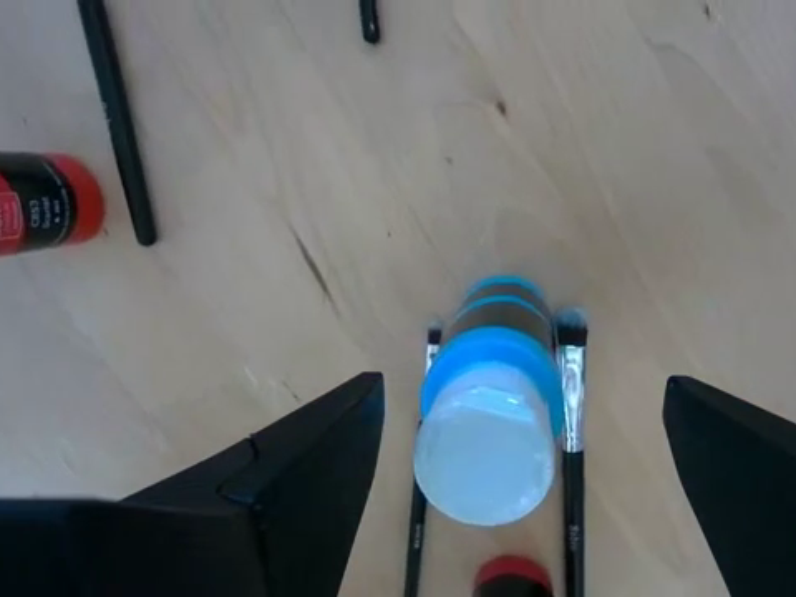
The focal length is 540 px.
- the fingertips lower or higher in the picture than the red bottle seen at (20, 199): lower
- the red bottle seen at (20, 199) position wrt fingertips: 15.1 centimetres left, 2.9 centimetres up, 6.9 centimetres forward
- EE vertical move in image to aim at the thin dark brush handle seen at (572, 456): down
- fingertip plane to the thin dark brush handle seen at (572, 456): 7.2 centimetres
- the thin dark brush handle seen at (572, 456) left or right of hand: right
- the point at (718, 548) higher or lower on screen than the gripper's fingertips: lower
